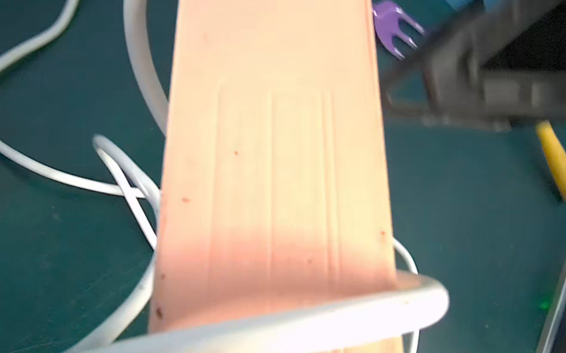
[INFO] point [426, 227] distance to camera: 43.6 cm
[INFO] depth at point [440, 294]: 7.5 cm
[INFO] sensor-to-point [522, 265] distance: 47.3 cm
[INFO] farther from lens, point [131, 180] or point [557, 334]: point [557, 334]
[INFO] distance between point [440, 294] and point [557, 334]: 49.6 cm
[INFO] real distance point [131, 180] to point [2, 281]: 11.2 cm
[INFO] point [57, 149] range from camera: 31.8 cm
